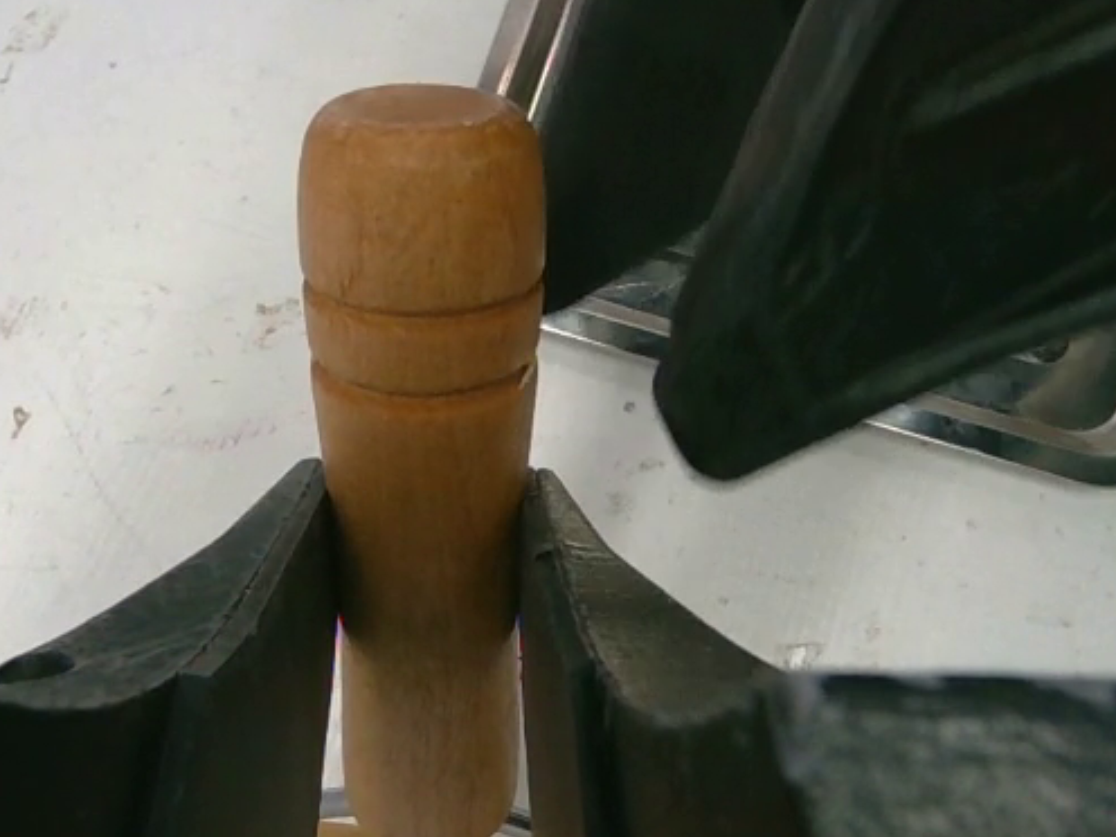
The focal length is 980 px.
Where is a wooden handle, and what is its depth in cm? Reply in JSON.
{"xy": [419, 172], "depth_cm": 10.0}
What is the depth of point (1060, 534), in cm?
30.9
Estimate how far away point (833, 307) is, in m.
0.09
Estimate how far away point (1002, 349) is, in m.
0.09
